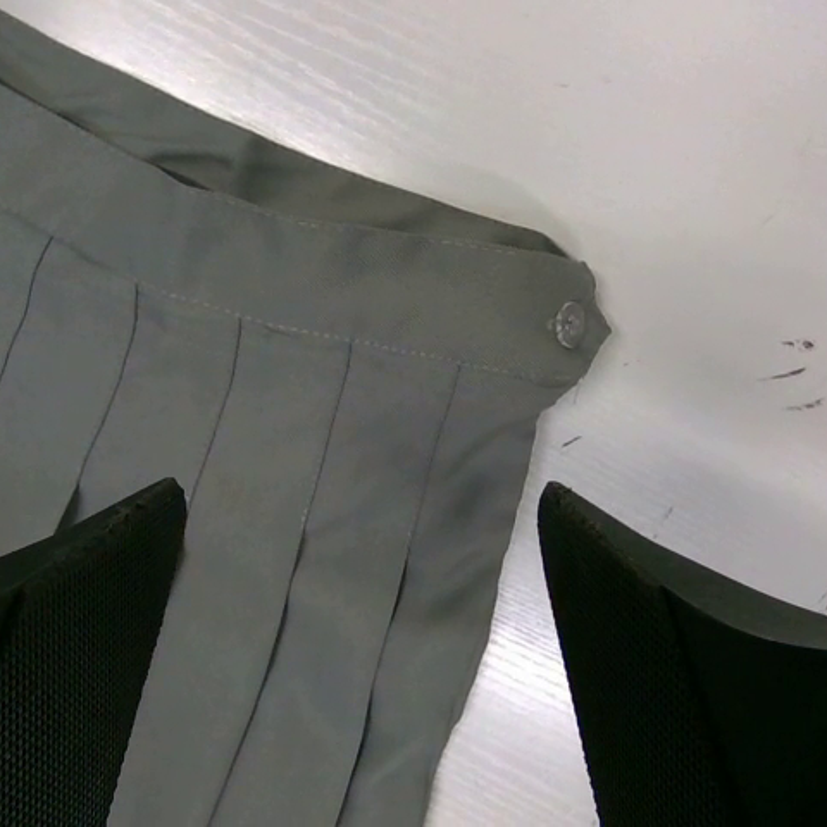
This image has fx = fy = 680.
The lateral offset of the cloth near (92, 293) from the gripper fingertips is 104 mm to the left.
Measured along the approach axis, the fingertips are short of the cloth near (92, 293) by 111 mm.
